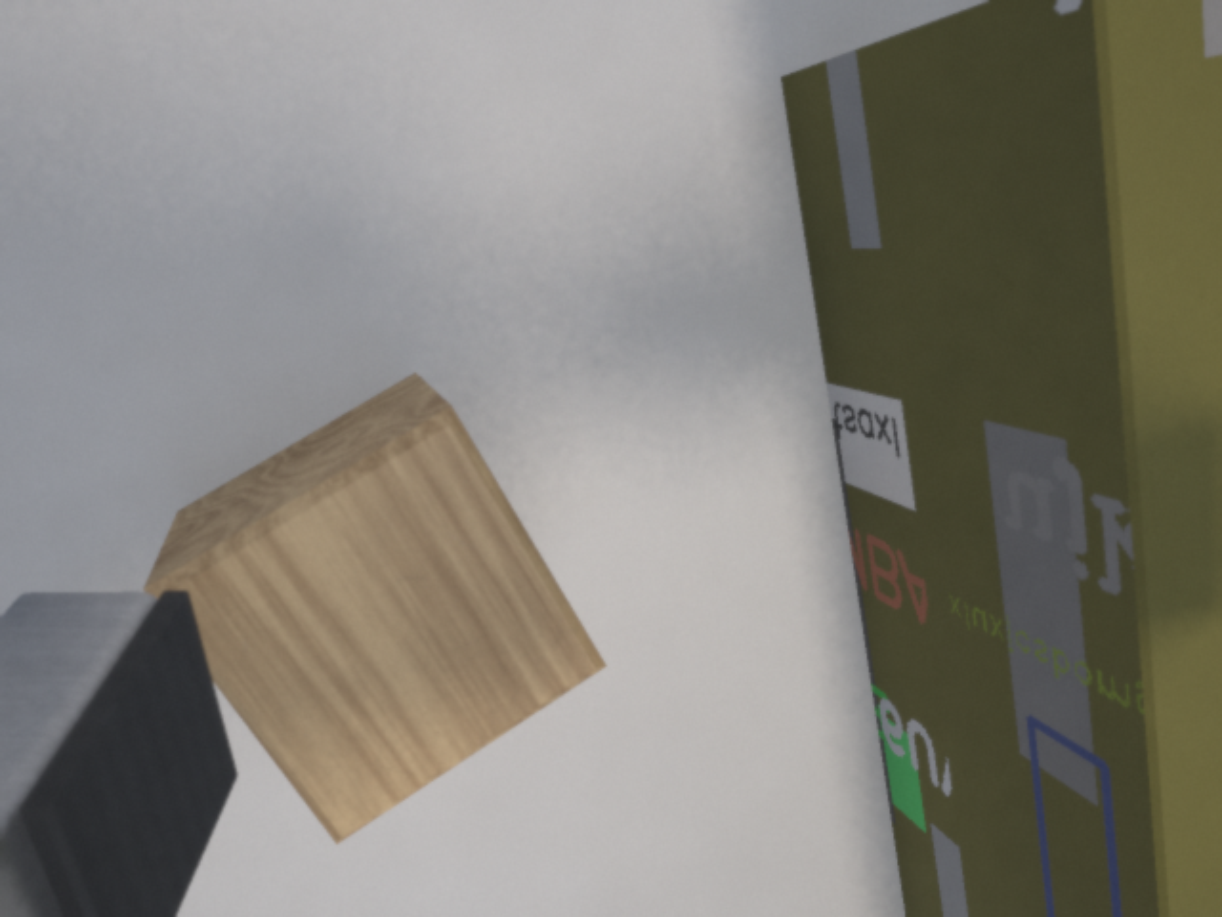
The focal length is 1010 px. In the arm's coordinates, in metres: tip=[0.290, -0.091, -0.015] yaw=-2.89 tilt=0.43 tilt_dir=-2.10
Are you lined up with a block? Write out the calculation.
Block: at (373, 604)
Spot straight below the gripper: (565, 499)
Gap right in the image ≈ -0.032 m
Gap up in the image ≈ -0.001 m
Image right, in the arm's axes = (cos(yaw), sin(yaw)) = (cos(-2.89), sin(-2.89)) = (-0.969, -0.249)
Image up, in the arm's axes = (-sin(yaw), cos(yaw)) = (0.249, -0.969)
Move = gap right × image right + gap up × image up = -0.032 × (-0.969, -0.249) + (-0.001) × (0.249, -0.969) = (0.031, 0.009) m
Goal = tip + move = (0.290, -0.091) + (0.031, 0.009) = (0.321, -0.082) m
Length of the move = √(0.031² + 0.009²) = 0.032 m
Lined up (within 0.02 m)? 0.032 ≥ 0.02, so no
